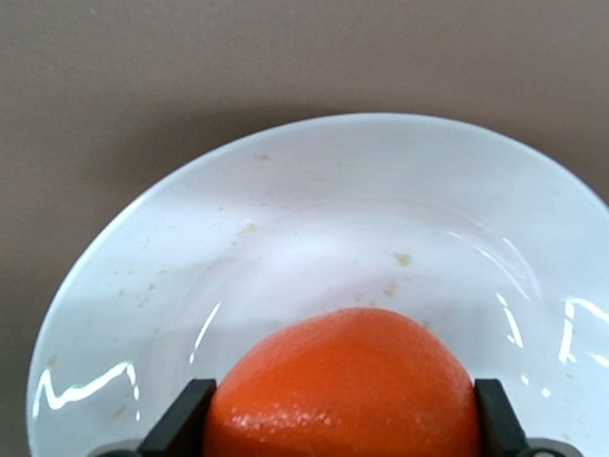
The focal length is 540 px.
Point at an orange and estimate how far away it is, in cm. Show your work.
Position in the image: (341, 422)
Endpoints: (208, 416), (477, 416)
Apparent size = 477 - 208 = 269 px
Real size ≈ 6.7 cm
Depth = focal length × real size / apparent size = 540 × 6.7 / 269 = 13.4 cm
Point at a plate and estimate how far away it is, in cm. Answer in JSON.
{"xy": [435, 220], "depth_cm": 19.8}
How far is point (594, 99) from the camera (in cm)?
20.4
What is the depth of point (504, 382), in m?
0.228
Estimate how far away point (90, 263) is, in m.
0.166
